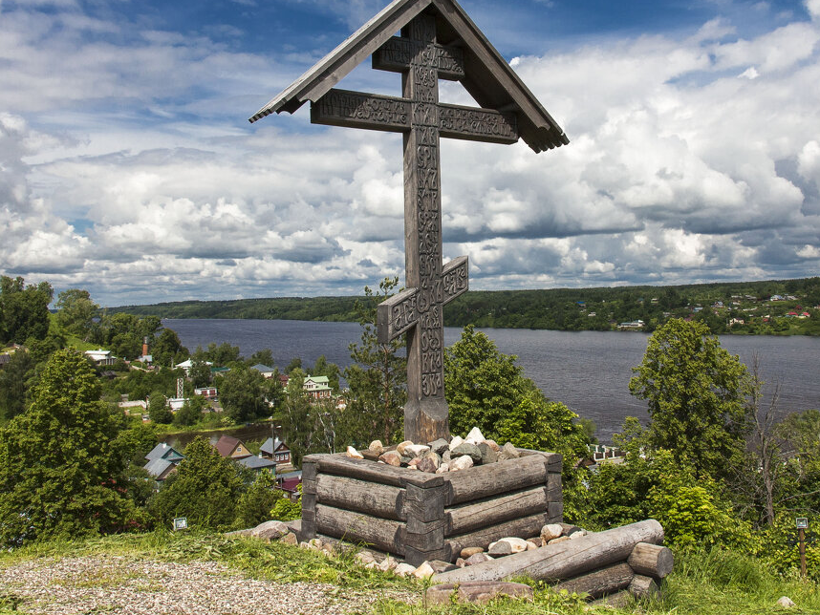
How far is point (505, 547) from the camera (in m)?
5.504
